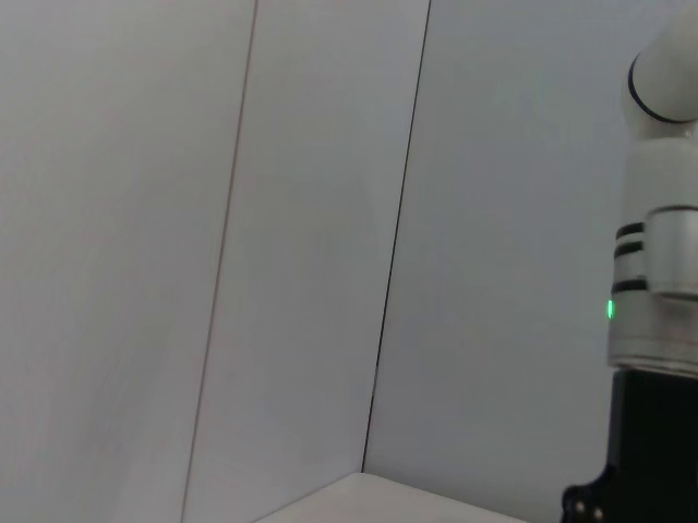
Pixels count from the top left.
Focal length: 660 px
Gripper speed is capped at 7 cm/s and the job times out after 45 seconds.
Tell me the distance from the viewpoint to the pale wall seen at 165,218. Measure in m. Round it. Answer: Estimated at 0.51 metres.
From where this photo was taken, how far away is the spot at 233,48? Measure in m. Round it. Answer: Around 0.55 metres.
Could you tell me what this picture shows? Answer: Part of a white and silver robot arm with a black lower section and a small green light stands at the right, in front of plain pale panels that meet in a corner above a white surface.
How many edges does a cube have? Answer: A cube has twelve edges.
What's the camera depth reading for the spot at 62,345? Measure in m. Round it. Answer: About 0.44 metres from the camera.
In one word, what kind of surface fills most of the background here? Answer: Wall
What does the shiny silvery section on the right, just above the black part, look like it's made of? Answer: Metal
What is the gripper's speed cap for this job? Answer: 7 cm/s
